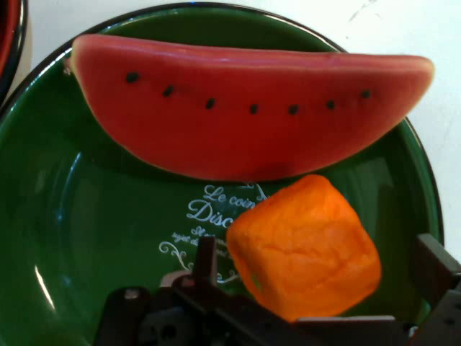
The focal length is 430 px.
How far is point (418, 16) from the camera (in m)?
0.284
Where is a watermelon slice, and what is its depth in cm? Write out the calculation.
Pixel: (215, 113)
Edge pixels: (87, 102), (397, 123)
Apparent size = sqrt((397 - 87)**2 + (123 - 102)**2) = 311 px
Actual size ~ 13.7 cm
Distance from the camera = focal length * actual size / apparent size = 430 * 13.7 / 311 = 18.9 cm
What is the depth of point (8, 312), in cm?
19.1
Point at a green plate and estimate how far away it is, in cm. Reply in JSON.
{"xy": [95, 221], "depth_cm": 22.4}
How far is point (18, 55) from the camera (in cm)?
20.9
